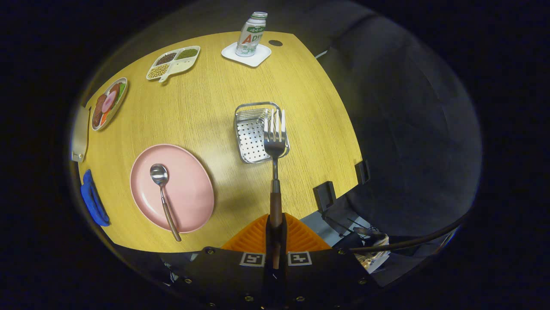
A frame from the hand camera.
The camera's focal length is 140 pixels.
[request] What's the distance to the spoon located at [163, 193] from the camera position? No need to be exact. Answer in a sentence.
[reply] The spoon located at [163, 193] sits 9 inches from the camera.
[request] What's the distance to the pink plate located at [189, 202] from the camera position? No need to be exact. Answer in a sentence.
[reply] The pink plate located at [189, 202] sits 9 inches from the camera.
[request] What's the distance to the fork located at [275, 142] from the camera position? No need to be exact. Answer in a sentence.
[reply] The fork located at [275, 142] sits 6 inches from the camera.
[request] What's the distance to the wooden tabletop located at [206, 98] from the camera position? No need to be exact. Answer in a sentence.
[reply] The wooden tabletop located at [206, 98] sits 11 inches from the camera.
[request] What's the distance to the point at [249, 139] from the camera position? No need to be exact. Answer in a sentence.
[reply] The point at [249, 139] sits 11 inches from the camera.
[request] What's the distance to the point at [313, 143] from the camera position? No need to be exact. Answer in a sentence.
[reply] The point at [313, 143] sits 14 inches from the camera.
